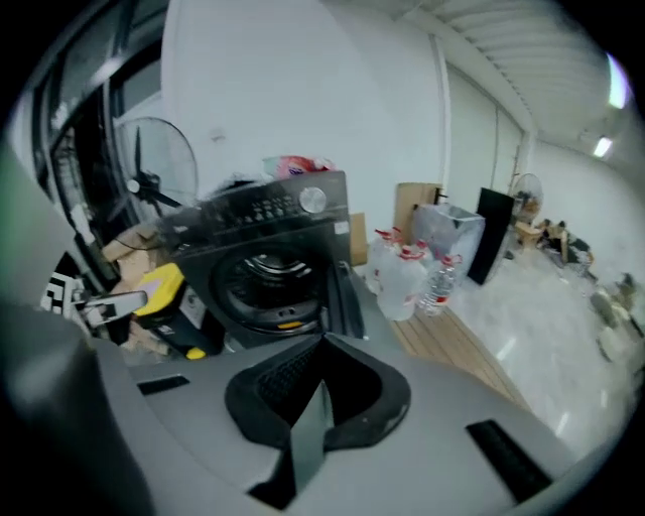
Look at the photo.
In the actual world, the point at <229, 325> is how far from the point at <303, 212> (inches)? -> They're about 22.5 inches apart.
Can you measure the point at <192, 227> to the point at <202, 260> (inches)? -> About 4.2 inches apart.
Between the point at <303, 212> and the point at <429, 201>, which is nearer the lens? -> Should be the point at <303, 212>.
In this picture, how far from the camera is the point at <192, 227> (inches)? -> It's roughly 13.1 inches from the lens.
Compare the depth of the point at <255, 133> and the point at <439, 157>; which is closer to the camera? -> It looks like the point at <255, 133> is nearer.
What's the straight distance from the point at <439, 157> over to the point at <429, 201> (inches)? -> Roughly 18.0 inches.
